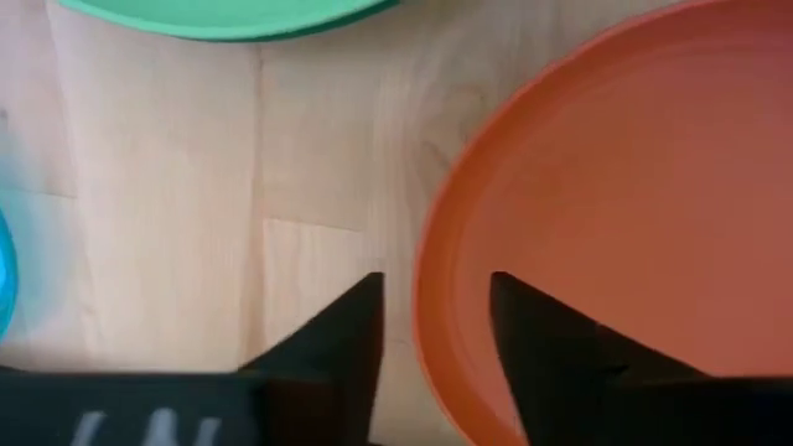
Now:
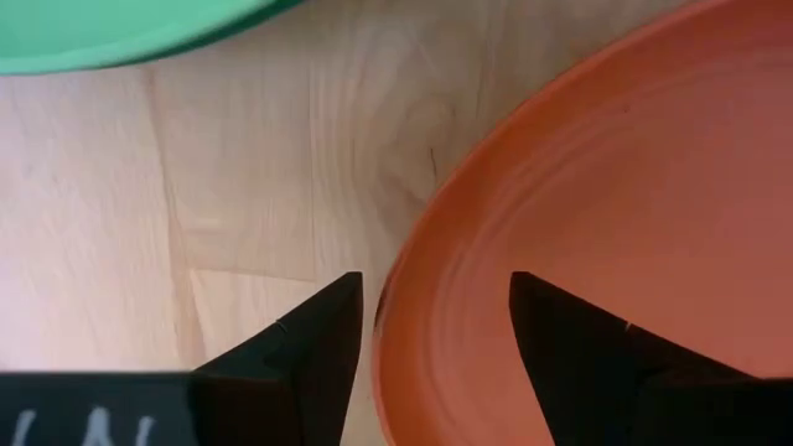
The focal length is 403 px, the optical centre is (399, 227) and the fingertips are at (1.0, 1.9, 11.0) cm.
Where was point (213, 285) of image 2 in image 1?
[280, 232]
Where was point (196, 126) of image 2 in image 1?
[288, 103]
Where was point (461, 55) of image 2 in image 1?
[489, 56]
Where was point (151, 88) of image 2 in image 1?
[259, 73]
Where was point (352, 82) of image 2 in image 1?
[409, 75]
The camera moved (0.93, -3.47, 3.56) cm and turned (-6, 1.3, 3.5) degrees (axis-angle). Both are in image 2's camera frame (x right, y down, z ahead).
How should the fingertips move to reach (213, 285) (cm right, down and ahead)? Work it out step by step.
In image 1: (280, 232)
Lens distortion: small
With the camera's turn undone = (280, 232) rotated by (6, -1.3, -3.5) degrees = (269, 197)
Parallax in y = 197 − 285 = -88 px
Pixels from centre = 197 − 227 = -30 px
Depth = (focal length × move down − pixels from centre × move ahead) / parallax = (403 × (-3.47) − (-30) × 3.56) / (-88) = (-1398.41 − (-106.8)) / (-88) = -1291.61 / (-88) = 14.7 cm
Right of the camera = (x − centre x) × depth / focal length = (213 − 399) × 14.7 / 403 = -6.8 cm
Down from the camera = (y − centre y) × depth / focal length = (285 − 227) × 14.7 / 403 = 2.1 cm
From the fingertips = (right, down, depth) − fingertips = (-6.8, 2.1, 14.7) − (1.0, 1.9, 11.0) = (-7.8, 0.2, 3.7) cm
Between the fingers? no
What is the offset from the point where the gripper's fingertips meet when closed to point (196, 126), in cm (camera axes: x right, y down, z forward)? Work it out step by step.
In image 1: (288, 103)
Lens distortion: small
With the camera's turn undone = (288, 103) rotated by (6, -1.3, -3.5) degrees = (265, 62)
Parallax in x = 265 − 196 = 69 px
Pixels from centre = 265 − 399 = -134 px
Depth = (focal length × move right − pixels from centre × move ahead) / parallax = (403 × 0.93 − (-134) × 3.56) / 69 = (374.79 − (-477.04)) / 69 = 851.83 / 69 = 12.3 cm
Right of the camera = (x − centre x) × depth / focal length = (196 − 399) × 12.3 / 403 = -6.2 cm
Down from the camera = (y − centre y) × depth / focal length = (126 − 227) × 12.3 / 403 = -3.1 cm
From the fingertips = (right, down, depth) − fingertips = (-6.2, -3.1, 12.3) − (1.0, 1.9, 11.0) = (-7.2, -5.0, 1.3) cm
Between the fingers? no
